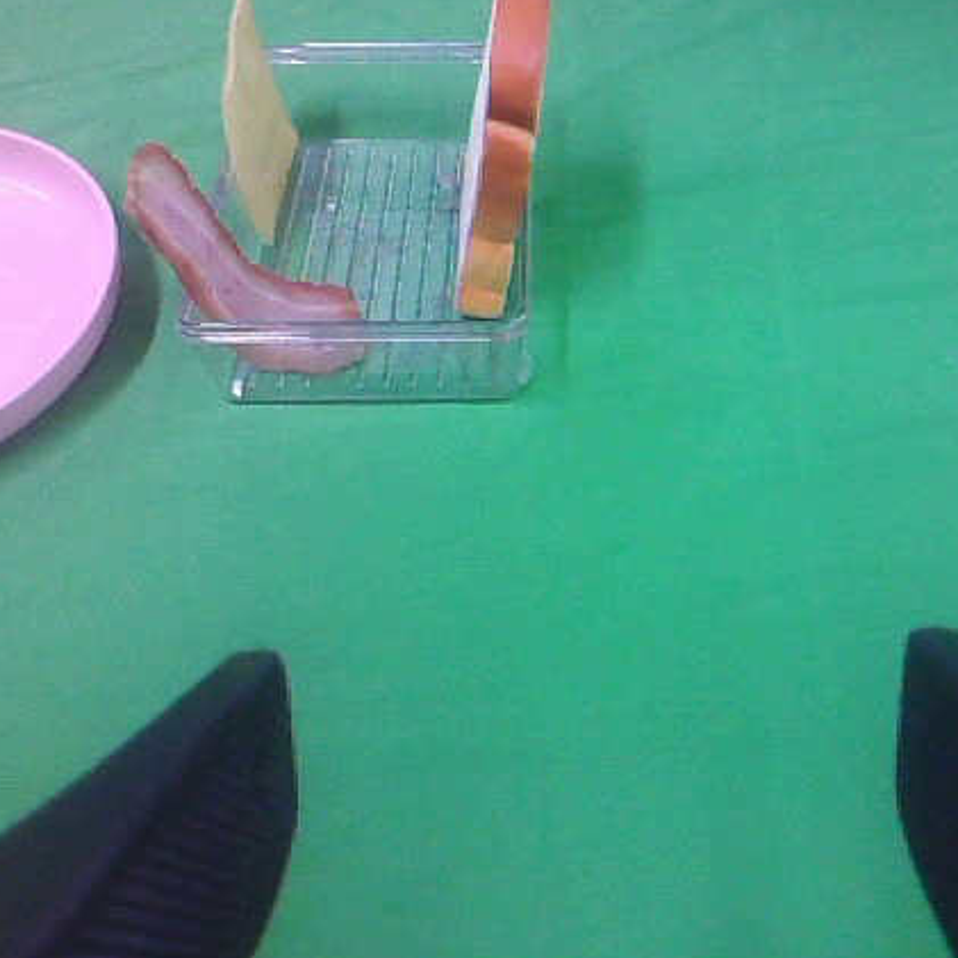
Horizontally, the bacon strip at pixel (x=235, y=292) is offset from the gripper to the left.
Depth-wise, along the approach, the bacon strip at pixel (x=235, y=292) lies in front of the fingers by 33.9 centimetres.
